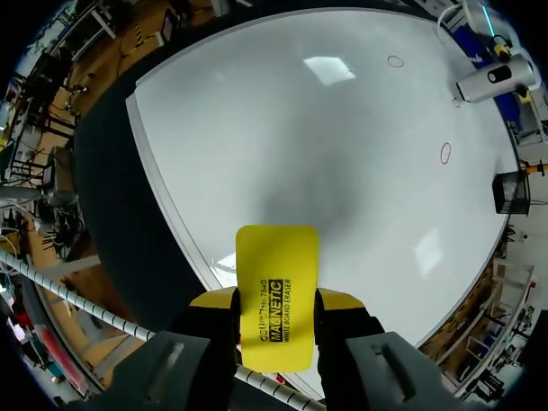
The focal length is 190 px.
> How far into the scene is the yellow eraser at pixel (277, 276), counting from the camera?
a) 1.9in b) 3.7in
b
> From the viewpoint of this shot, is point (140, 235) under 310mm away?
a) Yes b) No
a
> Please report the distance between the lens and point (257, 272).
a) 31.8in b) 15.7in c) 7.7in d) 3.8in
d
